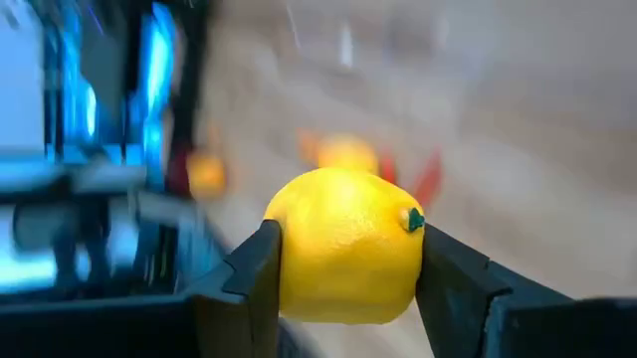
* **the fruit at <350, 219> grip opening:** 0.039 metres
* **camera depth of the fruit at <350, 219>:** 0.089 metres
